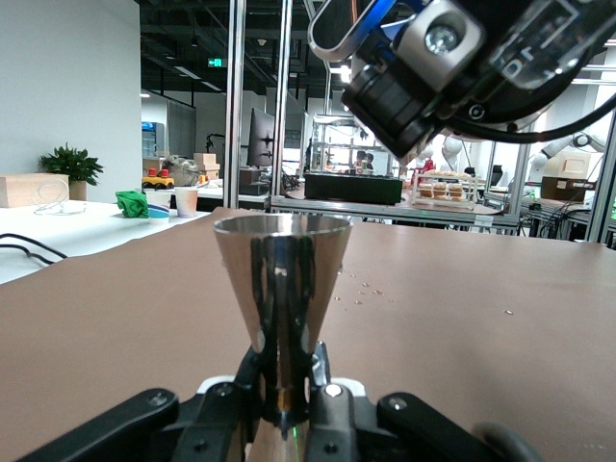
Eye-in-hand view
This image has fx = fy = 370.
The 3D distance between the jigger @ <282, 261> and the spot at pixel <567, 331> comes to 20.1 inches.
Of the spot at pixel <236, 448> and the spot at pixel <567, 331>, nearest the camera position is the spot at pixel <236, 448>.
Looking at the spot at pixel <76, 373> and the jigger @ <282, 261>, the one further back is the spot at pixel <76, 373>.
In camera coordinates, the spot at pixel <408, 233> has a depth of 42.6 inches.
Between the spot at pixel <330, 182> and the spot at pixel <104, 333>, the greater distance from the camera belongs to the spot at pixel <330, 182>.
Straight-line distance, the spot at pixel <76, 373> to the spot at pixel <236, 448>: 11.0 inches.
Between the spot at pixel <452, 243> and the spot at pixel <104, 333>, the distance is 33.2 inches.
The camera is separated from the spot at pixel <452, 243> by 38.6 inches.
